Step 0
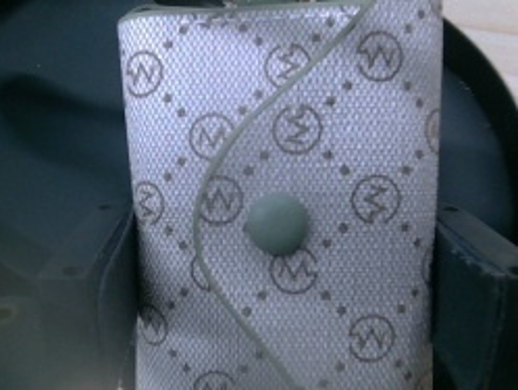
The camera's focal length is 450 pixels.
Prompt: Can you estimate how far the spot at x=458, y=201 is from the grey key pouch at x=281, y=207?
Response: Somewhere around 3.6 inches.

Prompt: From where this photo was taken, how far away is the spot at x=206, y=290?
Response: Roughly 3.3 inches from the viewpoint.

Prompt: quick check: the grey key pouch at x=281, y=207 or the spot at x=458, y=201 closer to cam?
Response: The grey key pouch at x=281, y=207 is closest.

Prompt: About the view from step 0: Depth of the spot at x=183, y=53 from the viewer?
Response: Estimated at 3.1 inches.

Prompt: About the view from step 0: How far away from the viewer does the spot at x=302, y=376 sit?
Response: 3.3 inches from the camera.

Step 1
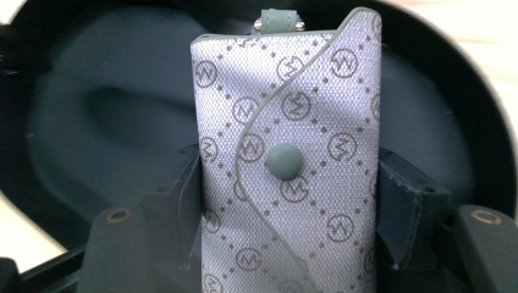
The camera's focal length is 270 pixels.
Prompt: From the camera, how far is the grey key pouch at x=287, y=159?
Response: Roughly 3.1 inches.

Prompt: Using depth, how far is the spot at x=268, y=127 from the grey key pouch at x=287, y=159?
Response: Close to 0.4 inches.

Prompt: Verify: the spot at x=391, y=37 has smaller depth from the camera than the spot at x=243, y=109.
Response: No

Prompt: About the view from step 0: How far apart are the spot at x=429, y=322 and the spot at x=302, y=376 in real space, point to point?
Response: I get 1.0 inches.

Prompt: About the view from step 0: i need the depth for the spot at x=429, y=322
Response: Looks like 3.4 inches.

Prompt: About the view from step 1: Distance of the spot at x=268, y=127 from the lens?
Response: That's 3.2 inches.

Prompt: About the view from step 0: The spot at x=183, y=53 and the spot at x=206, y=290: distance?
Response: Approximately 1.7 inches.

